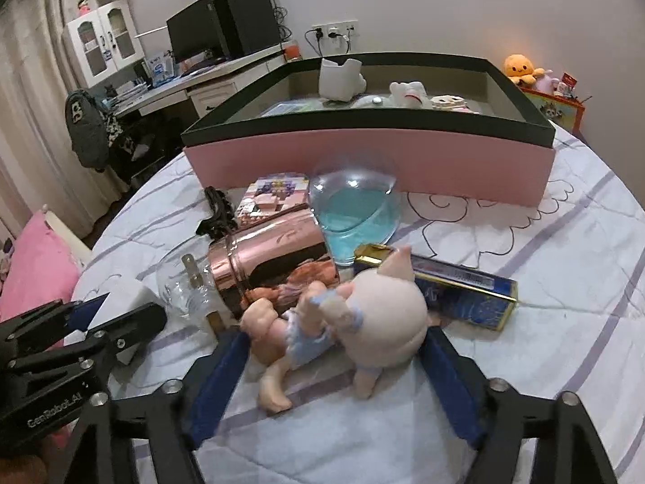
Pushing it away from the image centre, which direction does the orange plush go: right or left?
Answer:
right
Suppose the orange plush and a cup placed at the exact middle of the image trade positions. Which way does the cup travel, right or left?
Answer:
right
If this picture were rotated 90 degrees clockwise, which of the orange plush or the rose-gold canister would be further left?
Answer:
the rose-gold canister
